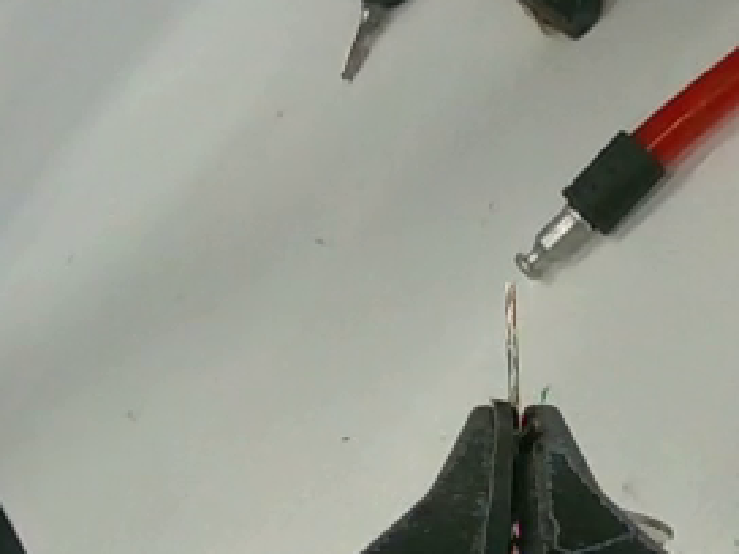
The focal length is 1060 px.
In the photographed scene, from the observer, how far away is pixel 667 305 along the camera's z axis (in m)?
0.28

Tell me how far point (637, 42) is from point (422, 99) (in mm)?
80

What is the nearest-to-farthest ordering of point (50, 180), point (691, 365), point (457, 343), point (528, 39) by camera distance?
point (691, 365) < point (457, 343) < point (528, 39) < point (50, 180)

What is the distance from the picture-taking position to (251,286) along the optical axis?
37.7cm

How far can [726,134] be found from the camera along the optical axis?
0.29 m

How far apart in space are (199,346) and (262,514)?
75 mm

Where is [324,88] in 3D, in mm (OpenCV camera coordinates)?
(-15, -70, 403)

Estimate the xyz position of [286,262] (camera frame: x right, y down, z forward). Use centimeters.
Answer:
(-2.7, -0.5, 37.2)

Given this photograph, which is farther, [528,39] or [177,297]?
[177,297]

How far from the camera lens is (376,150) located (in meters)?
0.37

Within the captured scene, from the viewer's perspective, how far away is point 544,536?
0.308 feet

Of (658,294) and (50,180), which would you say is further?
(50,180)

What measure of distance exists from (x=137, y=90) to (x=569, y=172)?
0.761ft

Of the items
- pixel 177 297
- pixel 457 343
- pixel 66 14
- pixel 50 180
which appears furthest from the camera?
pixel 66 14

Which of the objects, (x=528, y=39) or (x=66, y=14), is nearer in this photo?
(x=528, y=39)

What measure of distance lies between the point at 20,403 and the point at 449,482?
346mm

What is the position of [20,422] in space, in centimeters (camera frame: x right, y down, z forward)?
(-13.0, 5.5, 42.1)

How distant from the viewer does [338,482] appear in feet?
1.03

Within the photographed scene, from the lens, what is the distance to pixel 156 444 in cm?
37.0

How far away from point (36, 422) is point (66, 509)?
0.04m

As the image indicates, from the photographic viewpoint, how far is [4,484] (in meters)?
0.41

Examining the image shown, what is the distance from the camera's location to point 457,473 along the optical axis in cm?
11.4

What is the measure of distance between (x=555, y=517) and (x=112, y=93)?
42.3cm
